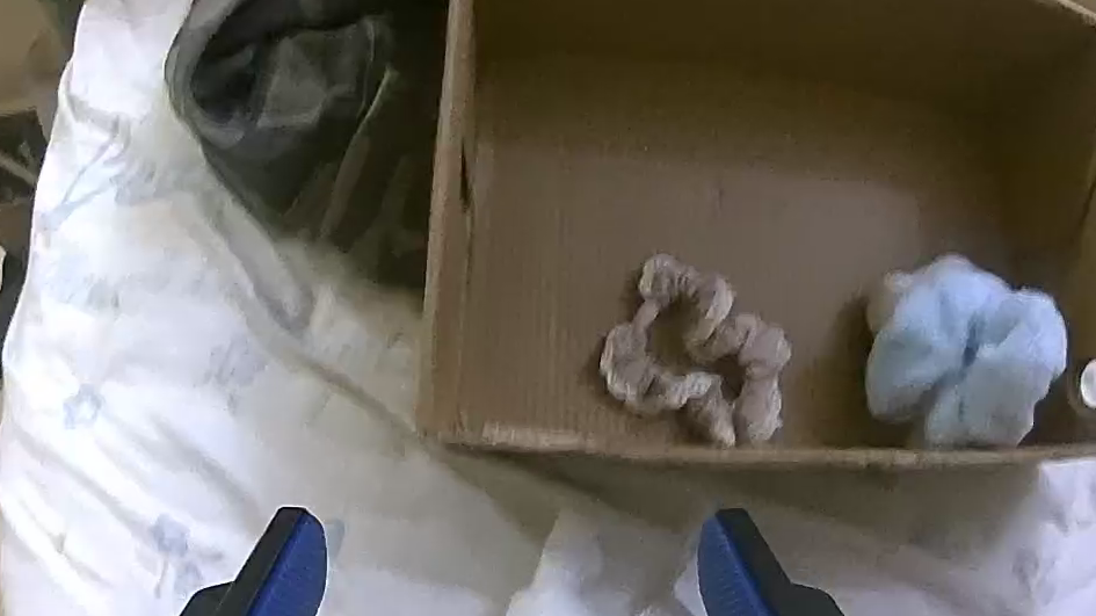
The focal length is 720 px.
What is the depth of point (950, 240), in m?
0.30
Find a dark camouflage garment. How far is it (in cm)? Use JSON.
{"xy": [299, 51], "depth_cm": 28.9}
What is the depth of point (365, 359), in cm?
27.6
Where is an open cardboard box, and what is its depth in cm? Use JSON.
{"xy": [444, 189], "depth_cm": 18.7}
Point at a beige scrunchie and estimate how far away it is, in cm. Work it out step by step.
Pixel: (695, 346)
Edges: (623, 322), (782, 390)
Size in pixels = √((782 - 623)² + (390 - 322)²) = 173 px
Real size ≈ 7.1 cm
Distance = focal length × real size / size in pixels = 720 × 7.1 / 173 = 29.5 cm
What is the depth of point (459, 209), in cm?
22.3
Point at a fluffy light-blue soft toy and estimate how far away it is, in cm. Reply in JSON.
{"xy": [965, 346], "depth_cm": 23.4}
